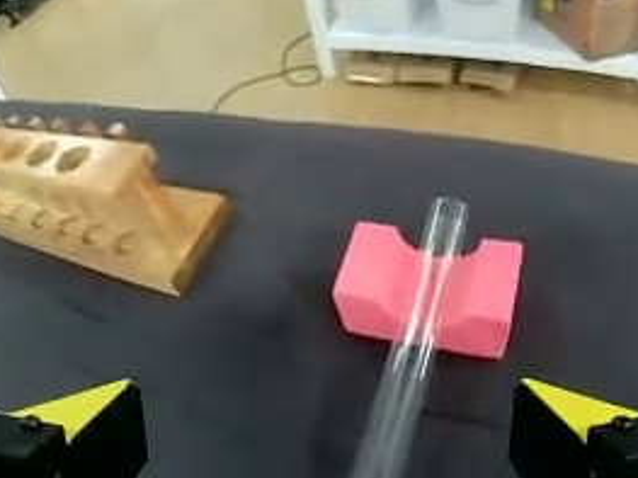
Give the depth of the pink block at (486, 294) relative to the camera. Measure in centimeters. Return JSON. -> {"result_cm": 21}
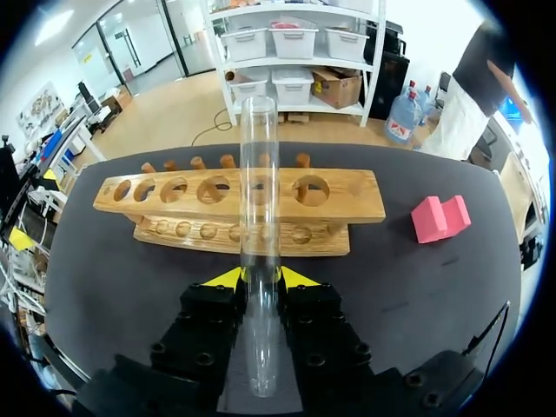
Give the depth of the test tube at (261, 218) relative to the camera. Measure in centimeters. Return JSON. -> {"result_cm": 9}
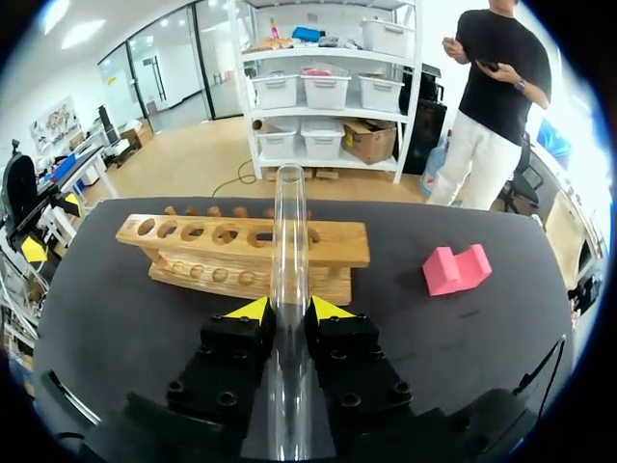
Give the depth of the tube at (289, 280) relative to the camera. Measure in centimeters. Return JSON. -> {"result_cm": 11}
